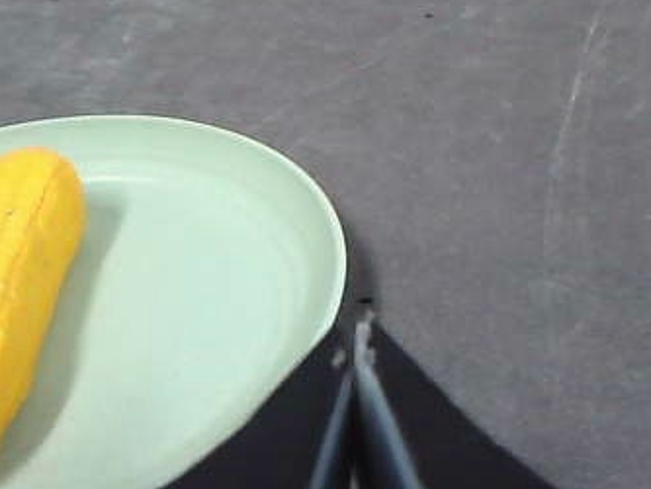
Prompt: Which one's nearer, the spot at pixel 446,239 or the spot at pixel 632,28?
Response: spot at pixel 446,239

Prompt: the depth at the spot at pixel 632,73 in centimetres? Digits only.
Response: 43.4

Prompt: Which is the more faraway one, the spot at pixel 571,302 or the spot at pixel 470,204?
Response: spot at pixel 470,204

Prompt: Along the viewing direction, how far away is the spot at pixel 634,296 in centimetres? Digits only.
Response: 30.8

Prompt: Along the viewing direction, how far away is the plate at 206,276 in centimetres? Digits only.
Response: 32.0

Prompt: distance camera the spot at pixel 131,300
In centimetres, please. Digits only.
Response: 31.3

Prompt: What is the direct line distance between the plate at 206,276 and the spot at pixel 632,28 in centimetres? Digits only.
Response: 29.3

